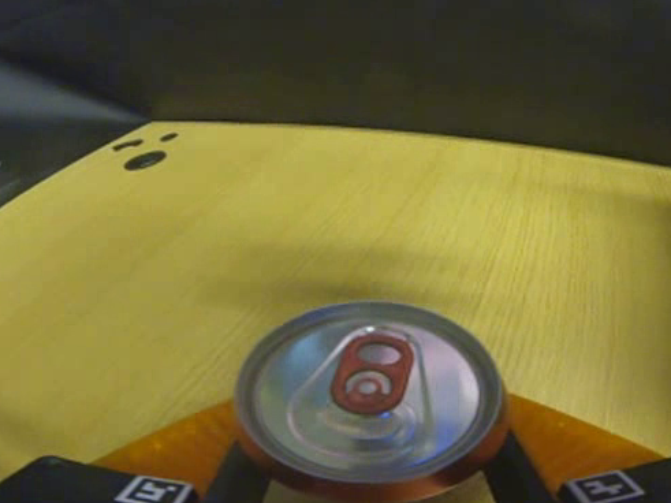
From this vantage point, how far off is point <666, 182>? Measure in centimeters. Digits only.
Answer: 33.4
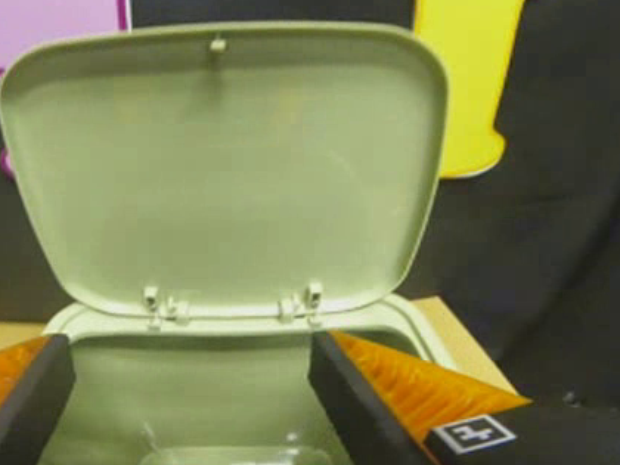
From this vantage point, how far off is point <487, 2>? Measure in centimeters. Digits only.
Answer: 31.6
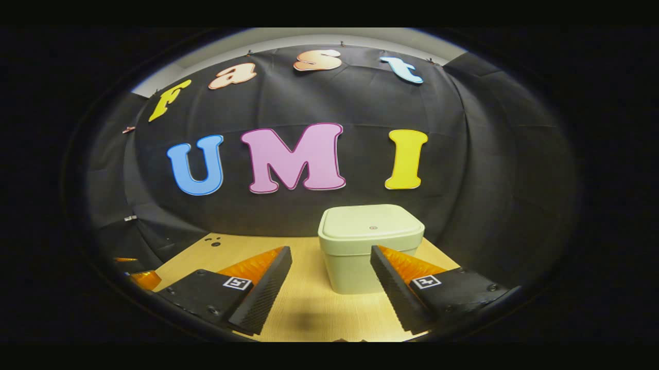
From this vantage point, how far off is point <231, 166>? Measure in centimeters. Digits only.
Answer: 49.9
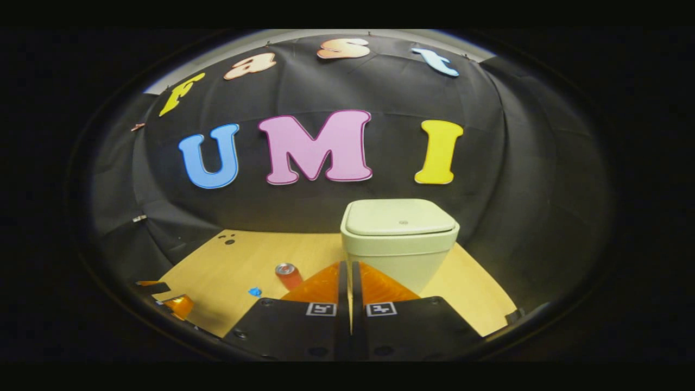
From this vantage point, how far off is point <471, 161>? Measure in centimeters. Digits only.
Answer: 48.2
